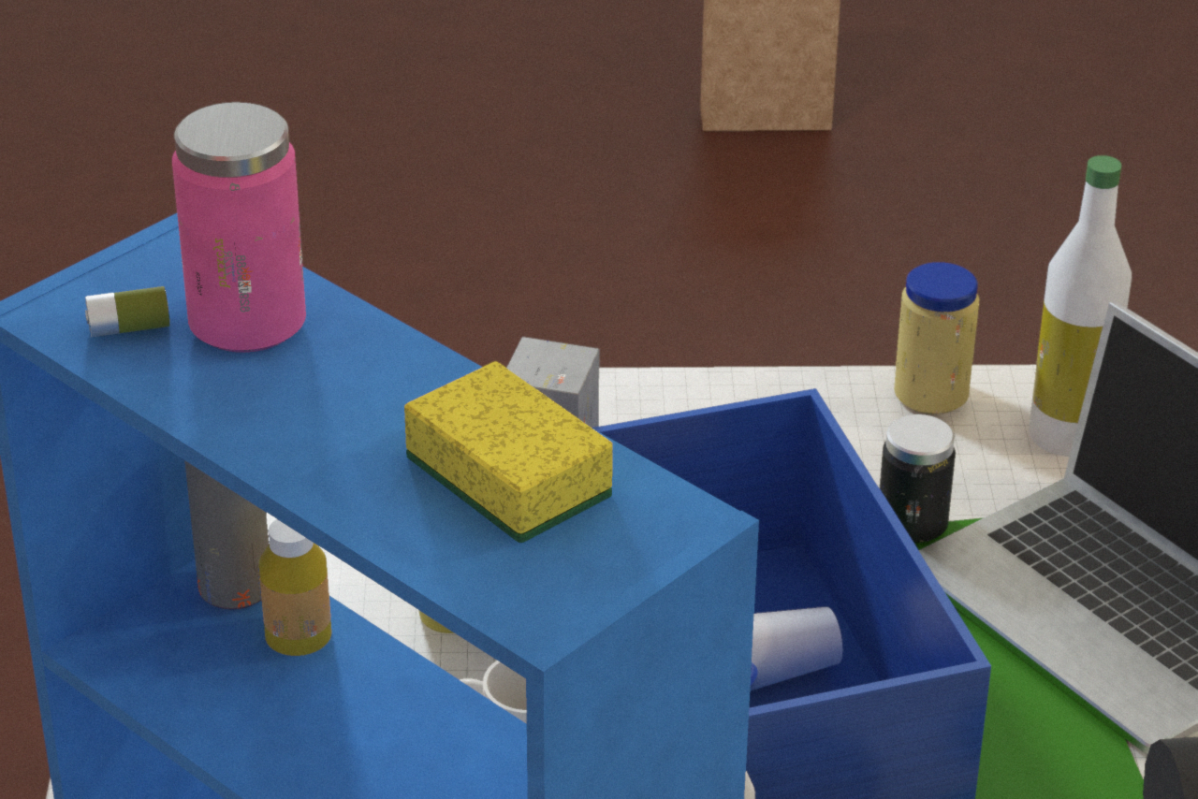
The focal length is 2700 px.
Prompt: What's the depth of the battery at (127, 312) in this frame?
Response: Approximately 1.70 meters

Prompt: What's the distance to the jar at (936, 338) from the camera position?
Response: Approximately 2.56 meters

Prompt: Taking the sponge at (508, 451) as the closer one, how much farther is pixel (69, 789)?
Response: Approximately 0.42 meters

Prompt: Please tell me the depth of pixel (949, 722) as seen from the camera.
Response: Approximately 2.09 meters

